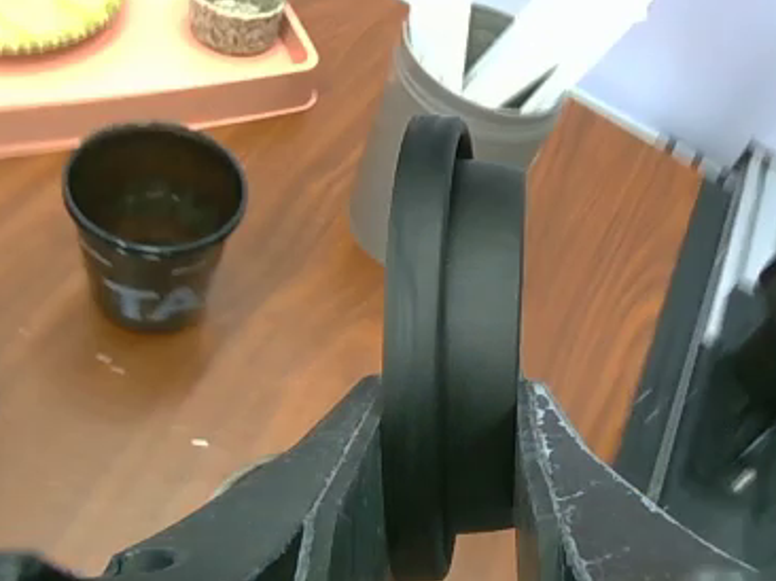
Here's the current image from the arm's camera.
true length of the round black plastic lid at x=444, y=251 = 78 millimeters
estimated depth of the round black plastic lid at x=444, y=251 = 130 millimeters
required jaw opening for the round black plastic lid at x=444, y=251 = 21 millimeters
